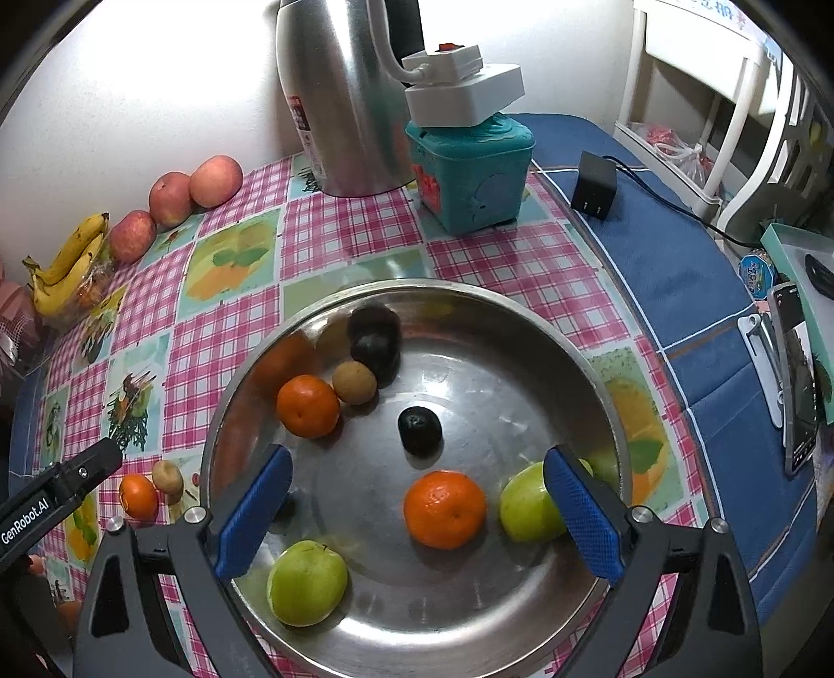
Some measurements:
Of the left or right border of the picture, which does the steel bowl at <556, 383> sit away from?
Left.
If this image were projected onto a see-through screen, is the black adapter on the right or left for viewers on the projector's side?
Right.
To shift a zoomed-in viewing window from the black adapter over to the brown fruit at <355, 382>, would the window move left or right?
Left.
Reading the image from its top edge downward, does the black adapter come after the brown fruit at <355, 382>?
No.
